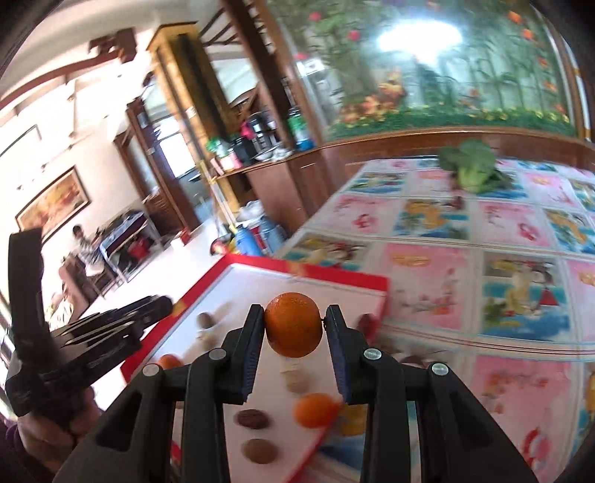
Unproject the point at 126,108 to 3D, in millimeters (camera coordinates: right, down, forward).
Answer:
(-2648, -2257, 2332)

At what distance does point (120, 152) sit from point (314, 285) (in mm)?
5201

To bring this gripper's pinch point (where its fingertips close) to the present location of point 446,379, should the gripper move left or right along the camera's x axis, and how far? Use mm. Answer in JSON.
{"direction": "right", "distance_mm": 51}

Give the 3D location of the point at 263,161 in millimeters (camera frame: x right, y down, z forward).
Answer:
(-217, -630, 1501)

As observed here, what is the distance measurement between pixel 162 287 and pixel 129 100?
2960mm

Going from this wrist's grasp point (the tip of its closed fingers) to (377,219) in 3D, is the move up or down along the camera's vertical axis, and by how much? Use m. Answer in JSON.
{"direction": "up", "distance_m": 0.093}

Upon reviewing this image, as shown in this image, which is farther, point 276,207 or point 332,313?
point 276,207

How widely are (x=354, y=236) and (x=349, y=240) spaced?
1.3 centimetres

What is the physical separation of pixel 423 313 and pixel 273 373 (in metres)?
0.163

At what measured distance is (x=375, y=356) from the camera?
2.93 inches

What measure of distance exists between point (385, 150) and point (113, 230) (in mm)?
3653

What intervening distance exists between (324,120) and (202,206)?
3296 millimetres

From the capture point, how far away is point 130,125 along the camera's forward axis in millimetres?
2542

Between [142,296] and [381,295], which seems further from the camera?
[142,296]

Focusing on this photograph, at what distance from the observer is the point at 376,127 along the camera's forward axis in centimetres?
114.2

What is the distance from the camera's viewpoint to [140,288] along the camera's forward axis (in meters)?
2.440

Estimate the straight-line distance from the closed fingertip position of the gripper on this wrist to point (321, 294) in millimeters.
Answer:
145

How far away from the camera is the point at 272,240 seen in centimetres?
171.1

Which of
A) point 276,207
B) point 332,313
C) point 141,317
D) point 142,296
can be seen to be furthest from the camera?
point 142,296

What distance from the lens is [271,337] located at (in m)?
0.110

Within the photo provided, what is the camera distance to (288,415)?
159 mm

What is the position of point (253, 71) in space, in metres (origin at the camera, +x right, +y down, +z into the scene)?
(-0.285, -1.243, 1.207)

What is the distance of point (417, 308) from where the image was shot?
0.692 ft

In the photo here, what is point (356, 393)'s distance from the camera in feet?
0.206

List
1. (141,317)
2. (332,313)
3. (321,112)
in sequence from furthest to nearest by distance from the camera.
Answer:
1. (321,112)
2. (141,317)
3. (332,313)

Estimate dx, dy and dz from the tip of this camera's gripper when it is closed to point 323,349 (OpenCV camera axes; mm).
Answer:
(27, 59, 79)

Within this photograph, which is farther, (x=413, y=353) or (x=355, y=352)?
(x=413, y=353)
